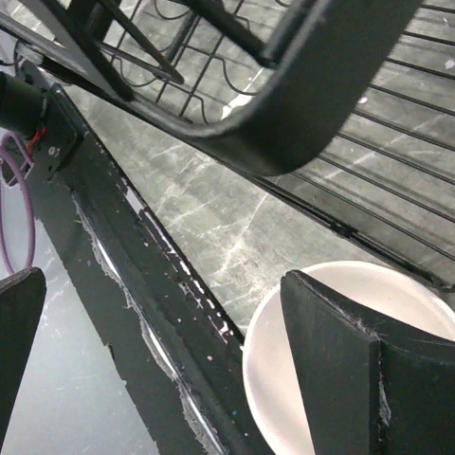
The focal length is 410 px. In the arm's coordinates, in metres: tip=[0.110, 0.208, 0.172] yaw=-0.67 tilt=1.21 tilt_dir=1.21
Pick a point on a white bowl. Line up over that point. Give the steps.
White bowl: pixel (370, 283)
Going straight down, the gripper lands at: (325, 298)
Offset right in the image: about 0.040 m
Offset up in the image: about 0.004 m
Image right, in the arm's axes = (cos(yaw), sin(yaw)) = (cos(-0.67), sin(-0.67)) = (0.784, -0.621)
Image up, in the arm's axes = (-sin(yaw), cos(yaw)) = (0.621, 0.784)
Move = offset right * image right + offset up * image up = 0.040 * (0.784, -0.621) + 0.004 * (0.621, 0.784) = (0.034, -0.022) m
Goal = tip + move = (0.110, 0.208) + (0.034, -0.022) = (0.144, 0.186) m
Distance to move = sqrt(0.034^2 + (-0.022)^2) = 0.040 m
Already lined up (within 0.02 m)? 0.040 >= 0.02, so no
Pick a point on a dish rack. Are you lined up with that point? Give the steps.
Dish rack: pixel (450, 109)
Going straight down, the gripper lands at: (325, 298)
Offset right in the image: about 0.085 m
Offset up in the image: about 0.110 m
Image right, in the arm's axes = (cos(yaw), sin(yaw)) = (cos(-0.67), sin(-0.67)) = (0.784, -0.621)
Image up, in the arm's axes = (-sin(yaw), cos(yaw)) = (0.621, 0.784)
Move = offset right * image right + offset up * image up = 0.085 * (0.784, -0.621) + 0.110 * (0.621, 0.784) = (0.135, 0.033) m
Goal = tip + move = (0.110, 0.208) + (0.135, 0.033) = (0.245, 0.241) m
Distance to move = sqrt(0.135^2 + 0.033^2) = 0.139 m
Lined up (within 0.02 m)? 0.139 >= 0.02, so no
